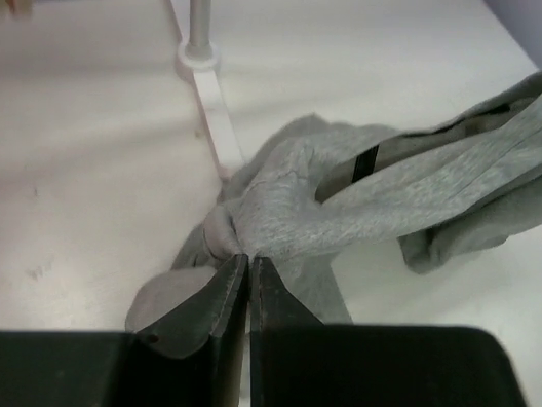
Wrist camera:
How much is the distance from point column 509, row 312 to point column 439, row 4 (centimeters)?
52.4 centimeters
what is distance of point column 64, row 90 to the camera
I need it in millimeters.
479 millimeters
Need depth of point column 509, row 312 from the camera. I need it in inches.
18.4 inches
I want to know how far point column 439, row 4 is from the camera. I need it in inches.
27.6 inches
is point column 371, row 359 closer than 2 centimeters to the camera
no
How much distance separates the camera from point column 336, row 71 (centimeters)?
58.1 centimeters
